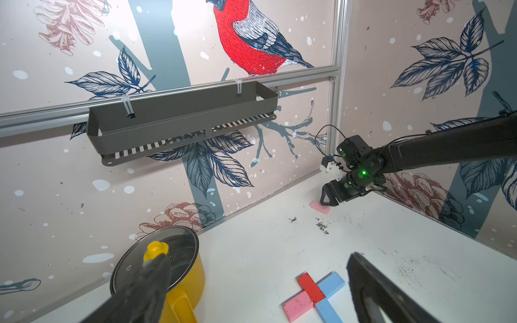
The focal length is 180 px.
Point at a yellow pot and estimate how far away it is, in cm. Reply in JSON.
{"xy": [178, 238], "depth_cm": 43.1}
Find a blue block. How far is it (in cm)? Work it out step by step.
Pixel: (332, 283)
Endpoints: (322, 291), (341, 277)
Apparent size = sqrt((341 - 322)^2 + (291 - 277)^2) = 24 px
Physical size: about 5.6 cm
Depth = focal length * physical size / apparent size = 180 * 5.6 / 24 = 42.0 cm
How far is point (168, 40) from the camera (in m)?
0.451
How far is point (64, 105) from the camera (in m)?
0.360
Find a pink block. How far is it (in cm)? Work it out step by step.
Pixel: (322, 209)
Endpoints: (311, 203), (329, 211)
Apparent size = sqrt((329 - 311)^2 + (211 - 203)^2) = 20 px
Physical size: about 6.7 cm
Depth = focal length * physical size / apparent size = 180 * 6.7 / 20 = 60.3 cm
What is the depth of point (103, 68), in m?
0.403
